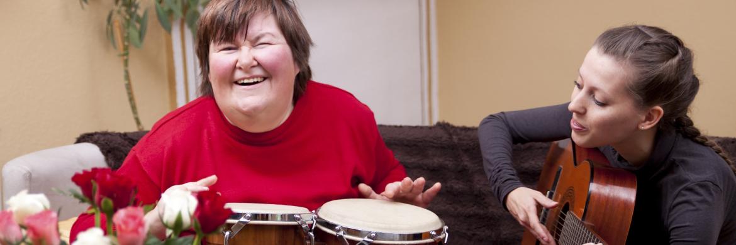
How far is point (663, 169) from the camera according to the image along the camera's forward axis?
1.40m

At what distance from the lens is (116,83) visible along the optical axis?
2.92 meters

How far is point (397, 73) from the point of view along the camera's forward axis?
132 inches

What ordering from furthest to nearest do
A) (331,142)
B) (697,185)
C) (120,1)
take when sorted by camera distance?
(120,1) > (331,142) > (697,185)

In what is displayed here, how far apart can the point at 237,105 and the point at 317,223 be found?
13.5 inches

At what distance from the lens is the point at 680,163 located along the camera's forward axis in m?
1.38

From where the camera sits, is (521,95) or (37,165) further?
(521,95)

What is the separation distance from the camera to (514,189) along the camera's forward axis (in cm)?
163

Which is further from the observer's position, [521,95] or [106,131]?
[521,95]

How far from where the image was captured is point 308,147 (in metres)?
1.62

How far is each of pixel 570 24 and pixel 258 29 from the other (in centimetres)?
173

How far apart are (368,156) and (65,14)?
1.63 m

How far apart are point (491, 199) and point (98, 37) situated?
6.00 feet

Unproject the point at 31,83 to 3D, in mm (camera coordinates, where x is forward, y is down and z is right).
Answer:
(2494, -151, -1309)

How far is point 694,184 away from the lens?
4.32 ft

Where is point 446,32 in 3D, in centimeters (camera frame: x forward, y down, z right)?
(326, -46, 40)

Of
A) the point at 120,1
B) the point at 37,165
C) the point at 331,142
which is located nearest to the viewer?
the point at 331,142

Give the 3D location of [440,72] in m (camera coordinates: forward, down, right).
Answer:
(3.34, -0.26, 0.38)

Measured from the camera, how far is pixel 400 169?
1859 millimetres

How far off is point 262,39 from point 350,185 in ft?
1.44

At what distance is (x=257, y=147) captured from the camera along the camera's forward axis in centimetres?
157

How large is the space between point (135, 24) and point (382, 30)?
1.20m

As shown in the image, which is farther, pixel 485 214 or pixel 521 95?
pixel 521 95
